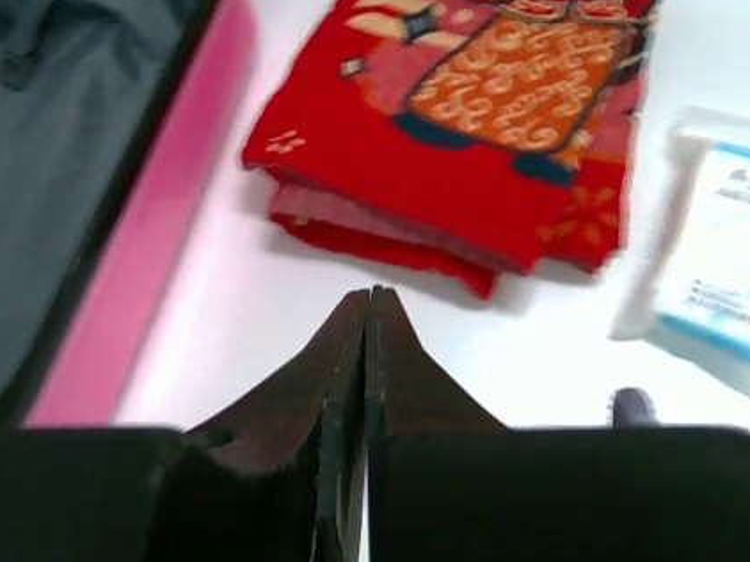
### how much further forward from the fingertips to the cloth at (491, 84)
Use centimeters.
27.8

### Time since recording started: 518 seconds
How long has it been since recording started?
It has been 518 seconds since recording started.

### How far left/right must the TCP travel to sit in line with the tissue pack at (740, 248)? Use centimeters. Count right as positive.
20.1

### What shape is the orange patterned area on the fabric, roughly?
Roughly a four-sided panel

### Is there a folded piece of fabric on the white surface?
Yes, there is.

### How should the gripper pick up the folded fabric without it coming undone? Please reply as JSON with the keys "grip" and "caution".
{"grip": "Pinch all the folded layers together along one edge", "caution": "Lift slowly and avoid catching only the top layer, or it may unfold"}

